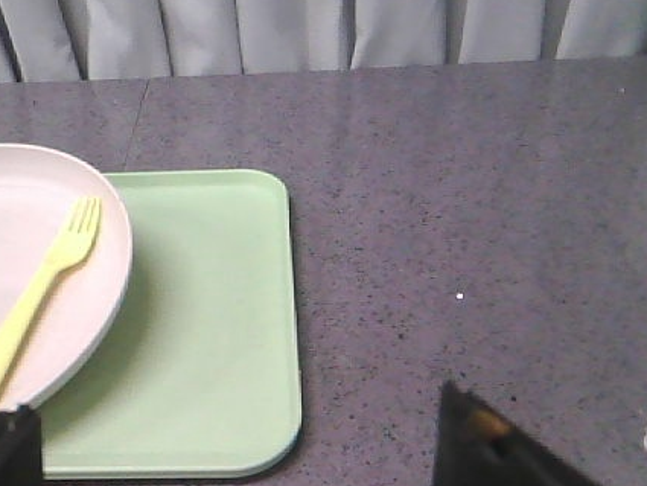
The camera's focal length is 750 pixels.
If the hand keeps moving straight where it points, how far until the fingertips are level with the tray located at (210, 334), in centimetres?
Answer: 28.6 centimetres
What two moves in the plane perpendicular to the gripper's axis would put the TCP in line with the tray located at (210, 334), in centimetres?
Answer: 1.0 centimetres left / 12.2 centimetres down
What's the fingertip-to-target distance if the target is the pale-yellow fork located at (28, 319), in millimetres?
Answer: 345 millimetres
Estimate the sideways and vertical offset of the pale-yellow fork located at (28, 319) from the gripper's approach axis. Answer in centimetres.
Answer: 11.7 centimetres left / 12.0 centimetres down
